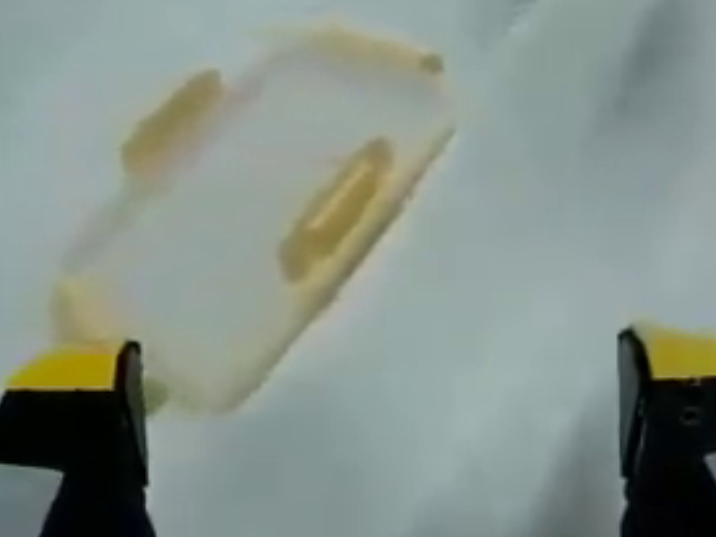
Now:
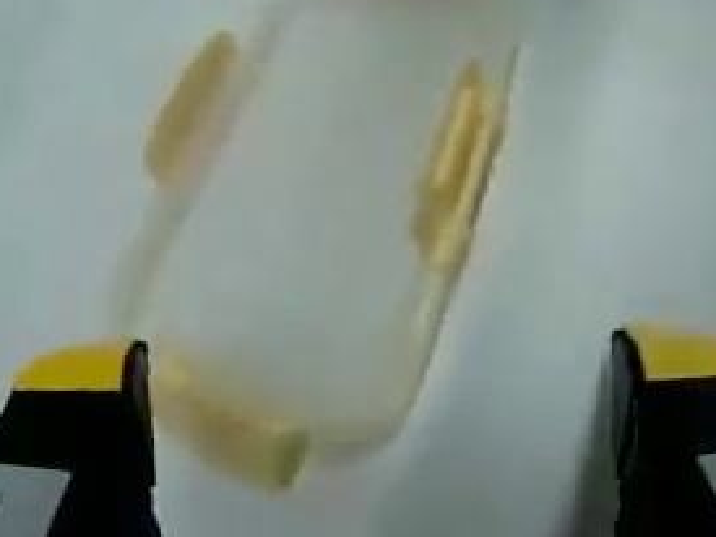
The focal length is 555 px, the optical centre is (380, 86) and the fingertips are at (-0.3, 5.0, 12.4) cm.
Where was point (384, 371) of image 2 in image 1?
[244, 359]
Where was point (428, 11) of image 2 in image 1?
[388, 90]
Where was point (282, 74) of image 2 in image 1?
[252, 115]
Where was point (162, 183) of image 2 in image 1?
[132, 177]
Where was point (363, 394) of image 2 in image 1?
[227, 373]
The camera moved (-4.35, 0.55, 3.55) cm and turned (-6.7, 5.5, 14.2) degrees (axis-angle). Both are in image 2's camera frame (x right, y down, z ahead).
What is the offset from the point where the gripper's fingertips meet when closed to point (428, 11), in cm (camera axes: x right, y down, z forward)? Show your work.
In image 1: (388, 90)
Lens distortion: small
Without the rotation = (388, 90) rotated by (6.7, -5.5, -14.2) degrees = (328, 30)
Parallax in x = 328 - 428 = -100 px
Pixels from centre = 328 - 380 = -52 px
Depth = (focal length × move right - pixels from centre × move ahead) / parallax = (555 × (-4.35) - (-52) × 3.55) / (-100) = (-2414.25 - (-184.6)) / (-100) = -2229.65 / (-100) = 22.3 cm
Right of the camera = (x - centre x) × depth / focal length = (428 - 380) × 22.3 / 555 = 1.9 cm
Down from the camera = (y - centre y) × depth / focal length = (11 - 86) × 22.3 / 555 = -3.0 cm
From the fingertips = (right, down, depth) - fingertips = (1.9, -3.0, 22.3) - (-0.3, 5.0, 12.4) = (2.2, -8.0, 9.9) cm
Between the fingers? no
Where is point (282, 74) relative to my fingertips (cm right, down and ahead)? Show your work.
In image 1: (252, 115)
Lens distortion: small
Without the rotation = (252, 115) rotated by (6.7, -5.5, -14.2) degrees = (199, 89)
Parallax in x = 199 - 282 = -83 px
Pixels from centre = 199 - 380 = -181 px
Depth = (focal length × move right - pixels from centre × move ahead) / parallax = (555 × (-4.35) - (-181) × 3.55) / (-83) = (-2414.25 - (-642.55)) / (-83) = -1771.7 / (-83) = 21.3 cm
Right of the camera = (x - centre x) × depth / focal length = (282 - 380) × 21.3 / 555 = -3.8 cm
Down from the camera = (y - centre y) × depth / focal length = (74 - 86) × 21.3 / 555 = -0.5 cm
From the fingertips = (right, down, depth) - fingertips = (-3.8, -0.5, 21.3) - (-0.3, 5.0, 12.4) = (-3.5, -5.5, 8.9) cm
Between the fingers? no
